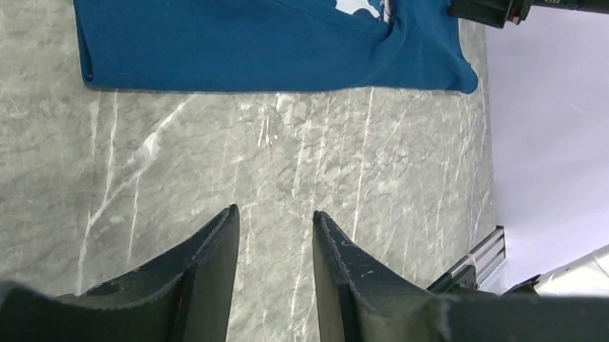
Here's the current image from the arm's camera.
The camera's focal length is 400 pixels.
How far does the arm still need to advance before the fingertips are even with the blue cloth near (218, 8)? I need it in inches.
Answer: That'd be 8.2 inches.
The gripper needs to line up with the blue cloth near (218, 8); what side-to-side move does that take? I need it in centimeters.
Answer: From here, 5.3 centimeters to the left.
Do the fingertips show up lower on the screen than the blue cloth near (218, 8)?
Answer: Yes.
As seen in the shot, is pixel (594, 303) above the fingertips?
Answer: No.
